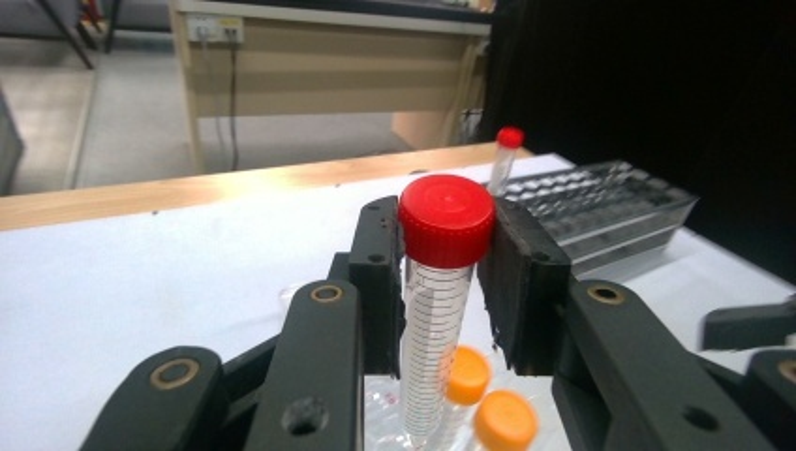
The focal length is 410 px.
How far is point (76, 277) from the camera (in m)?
0.32
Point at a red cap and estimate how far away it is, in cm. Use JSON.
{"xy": [445, 207], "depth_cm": 9.5}
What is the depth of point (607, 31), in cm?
119.6
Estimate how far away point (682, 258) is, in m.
0.48
